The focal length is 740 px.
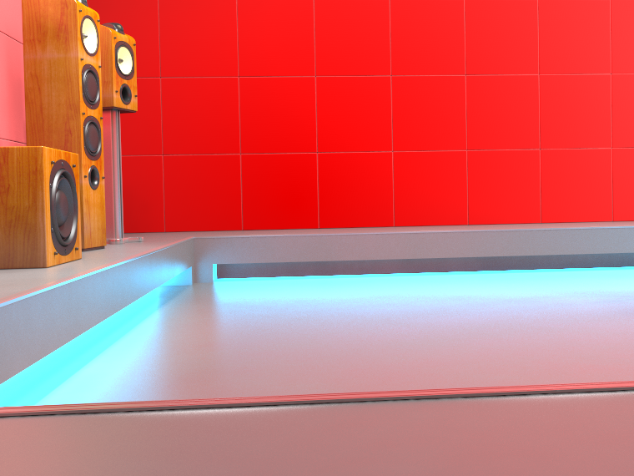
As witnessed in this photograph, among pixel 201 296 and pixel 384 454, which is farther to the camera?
pixel 201 296

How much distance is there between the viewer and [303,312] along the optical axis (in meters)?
2.89

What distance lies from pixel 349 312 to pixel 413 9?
2.72m

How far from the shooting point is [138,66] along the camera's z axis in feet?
15.8

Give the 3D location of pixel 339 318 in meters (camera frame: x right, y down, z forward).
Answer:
(0.08, 0.29, 2.72)

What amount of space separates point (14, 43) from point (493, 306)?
2.60 meters

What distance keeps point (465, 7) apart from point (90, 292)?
3630mm

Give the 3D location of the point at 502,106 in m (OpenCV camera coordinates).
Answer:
(1.24, -0.88, 4.88)

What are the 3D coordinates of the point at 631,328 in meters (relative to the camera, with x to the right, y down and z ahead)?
(1.01, 0.29, 2.34)

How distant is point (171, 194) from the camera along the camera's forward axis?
4.85 m

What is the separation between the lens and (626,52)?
489 cm

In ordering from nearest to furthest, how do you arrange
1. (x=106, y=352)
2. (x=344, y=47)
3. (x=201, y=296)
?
(x=106, y=352)
(x=201, y=296)
(x=344, y=47)

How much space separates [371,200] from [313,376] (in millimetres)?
3129

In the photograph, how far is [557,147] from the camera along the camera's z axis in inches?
193

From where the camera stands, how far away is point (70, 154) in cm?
248

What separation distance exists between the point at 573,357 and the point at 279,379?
790 millimetres

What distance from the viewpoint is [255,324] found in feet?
8.67

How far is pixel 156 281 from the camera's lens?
298 cm

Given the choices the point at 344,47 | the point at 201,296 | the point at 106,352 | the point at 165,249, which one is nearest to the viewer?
the point at 106,352

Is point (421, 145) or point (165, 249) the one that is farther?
point (421, 145)

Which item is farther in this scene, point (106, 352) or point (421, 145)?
point (421, 145)

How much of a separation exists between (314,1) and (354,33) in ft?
1.10

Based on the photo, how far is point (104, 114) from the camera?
3.59m
